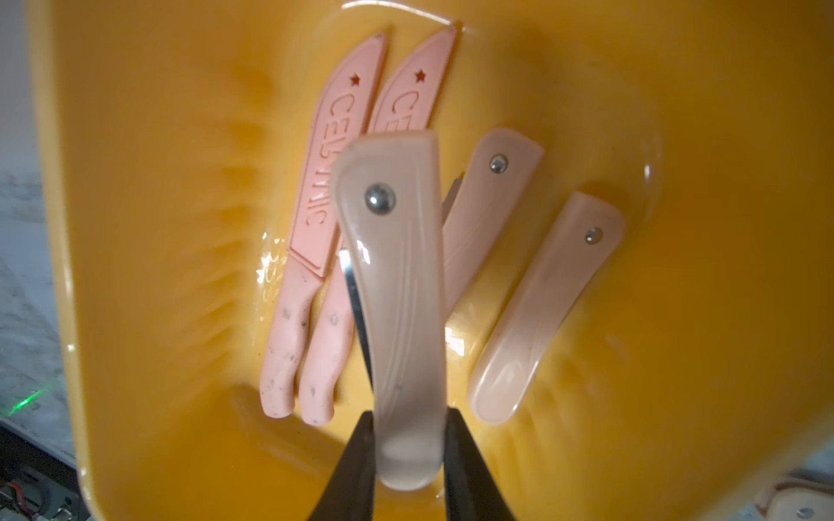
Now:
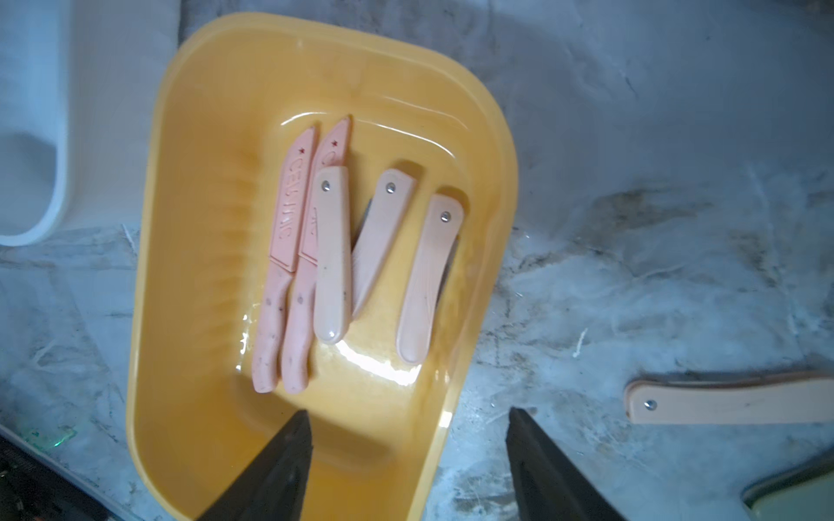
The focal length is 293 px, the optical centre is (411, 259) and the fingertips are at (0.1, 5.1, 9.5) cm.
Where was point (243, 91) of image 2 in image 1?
out of view
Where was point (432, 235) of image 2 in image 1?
[563, 264]
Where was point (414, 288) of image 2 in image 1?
[516, 331]
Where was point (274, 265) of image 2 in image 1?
[295, 263]
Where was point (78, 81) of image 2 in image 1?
out of view
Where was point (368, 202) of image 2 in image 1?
[455, 183]
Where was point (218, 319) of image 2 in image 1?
[211, 329]
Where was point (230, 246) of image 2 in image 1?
[224, 231]
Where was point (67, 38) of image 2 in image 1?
out of view
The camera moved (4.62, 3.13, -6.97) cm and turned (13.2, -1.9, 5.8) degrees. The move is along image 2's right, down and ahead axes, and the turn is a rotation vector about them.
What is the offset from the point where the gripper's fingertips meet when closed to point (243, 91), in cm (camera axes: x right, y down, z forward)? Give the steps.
Match in image 1: out of view, so can't triangulate
Depth by eye ≈ 15.2 cm
Right of the camera ≈ -8.7 cm
Down from the camera ≈ -8.1 cm
From the fingertips = (right, down, depth) - fingertips = (-8.7, -8.1, 15.2) - (0.1, 5.1, 9.5) = (-8.8, -13.2, 5.7) cm
Between the fingers? no
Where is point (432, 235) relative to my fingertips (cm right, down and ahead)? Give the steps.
Match in image 1: (563, 264)
Lens distortion: small
Corrected for the turn = (563, 264) rotated by (-13.2, 1.9, -5.8) degrees = (583, 317)
Disparity in x = 583 - 432 = 151 px
Pixels from centre = 583 - 411 = 172 px
Depth = (focal length · move right - pixels from centre · move ahead) / disparity = (293 · 4.62 - 172 · (-6.97)) / 151 = (1353.66 - (-1198.84)) / 151 = 2552.5 / 151 = 16.9 cm
Right of the camera = (x - centre x) · depth / focal length = (432 - 411) · 16.9 / 293 = 1.2 cm
Down from the camera = (y - centre y) · depth / focal length = (235 - 259) · 16.9 / 293 = -1.4 cm
From the fingertips = (right, down, depth) - fingertips = (1.2, -1.4, 16.9) - (0.1, 5.1, 9.5) = (1.1, -6.5, 7.4) cm
Between the fingers? no
